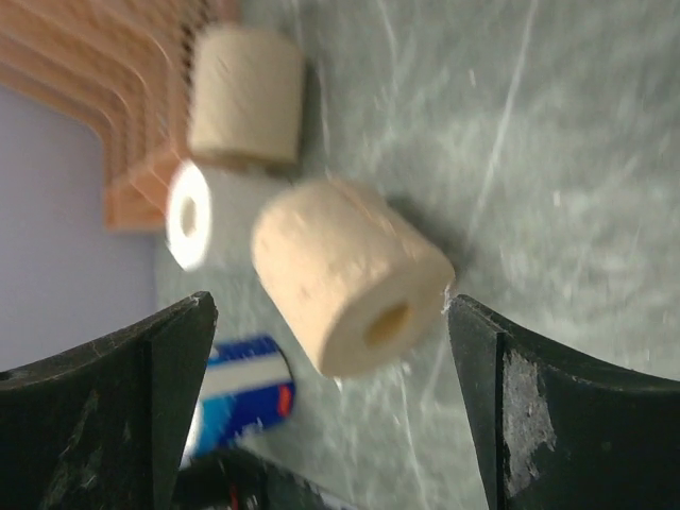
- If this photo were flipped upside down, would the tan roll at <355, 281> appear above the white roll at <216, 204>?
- yes
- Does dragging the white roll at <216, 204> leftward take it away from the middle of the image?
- yes
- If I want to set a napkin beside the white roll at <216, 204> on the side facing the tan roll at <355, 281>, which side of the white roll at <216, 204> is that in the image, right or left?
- right
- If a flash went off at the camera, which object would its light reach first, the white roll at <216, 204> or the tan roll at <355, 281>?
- the tan roll
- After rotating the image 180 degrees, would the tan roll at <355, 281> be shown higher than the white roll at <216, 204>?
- yes
